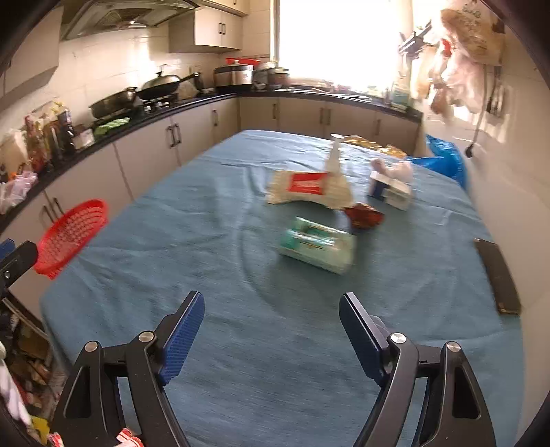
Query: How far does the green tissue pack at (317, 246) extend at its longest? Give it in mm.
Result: Roughly 80 mm.
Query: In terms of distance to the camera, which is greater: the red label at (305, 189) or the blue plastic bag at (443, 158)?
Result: The blue plastic bag, I'd say.
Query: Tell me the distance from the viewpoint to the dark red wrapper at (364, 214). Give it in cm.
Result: Roughly 25.4 cm from the viewpoint.
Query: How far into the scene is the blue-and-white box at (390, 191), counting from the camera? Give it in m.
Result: About 0.310 m.
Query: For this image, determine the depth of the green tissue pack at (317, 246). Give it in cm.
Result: I'd estimate 22.0 cm.
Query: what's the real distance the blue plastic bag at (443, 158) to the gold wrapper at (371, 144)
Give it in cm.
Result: About 36.3 cm, straight-line.
